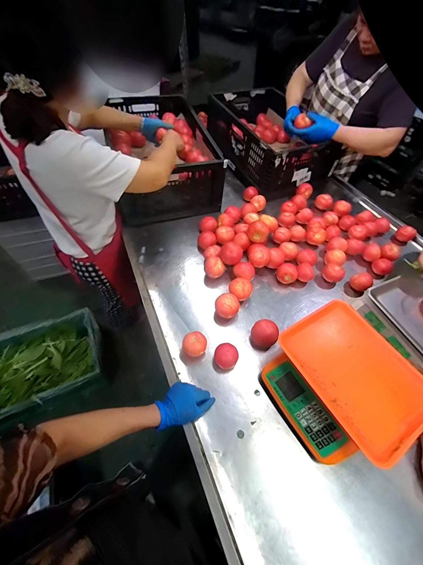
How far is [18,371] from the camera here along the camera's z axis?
1.17 metres

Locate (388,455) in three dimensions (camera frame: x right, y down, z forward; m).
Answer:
(0.323, 0.315, 0.434)

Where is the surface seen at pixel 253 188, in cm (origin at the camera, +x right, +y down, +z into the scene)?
(18.4, -40.8, 102.9)

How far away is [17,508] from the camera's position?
217 mm

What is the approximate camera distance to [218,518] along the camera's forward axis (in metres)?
0.44

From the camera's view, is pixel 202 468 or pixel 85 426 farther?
pixel 202 468

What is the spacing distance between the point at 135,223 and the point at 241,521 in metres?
0.83

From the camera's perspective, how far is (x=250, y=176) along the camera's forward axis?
1087mm

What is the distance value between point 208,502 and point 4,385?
1200 millimetres

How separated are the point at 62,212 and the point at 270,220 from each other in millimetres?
677

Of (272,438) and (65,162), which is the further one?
(65,162)

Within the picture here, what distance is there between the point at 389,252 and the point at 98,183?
0.99 m

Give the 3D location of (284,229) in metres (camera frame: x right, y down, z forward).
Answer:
(0.273, -0.198, 0.893)

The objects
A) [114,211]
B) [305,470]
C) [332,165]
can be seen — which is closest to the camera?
[305,470]

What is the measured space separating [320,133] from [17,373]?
174.8 cm

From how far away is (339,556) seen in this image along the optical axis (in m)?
0.43

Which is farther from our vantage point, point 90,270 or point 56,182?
point 90,270

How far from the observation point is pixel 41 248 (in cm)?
152.0

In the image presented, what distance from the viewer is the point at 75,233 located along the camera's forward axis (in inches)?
30.90

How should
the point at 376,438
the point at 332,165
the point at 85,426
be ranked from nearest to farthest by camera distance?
1. the point at 85,426
2. the point at 376,438
3. the point at 332,165

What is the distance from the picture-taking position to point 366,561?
0.42 metres

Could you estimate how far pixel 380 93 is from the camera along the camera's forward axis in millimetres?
892

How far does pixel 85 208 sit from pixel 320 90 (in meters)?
1.11
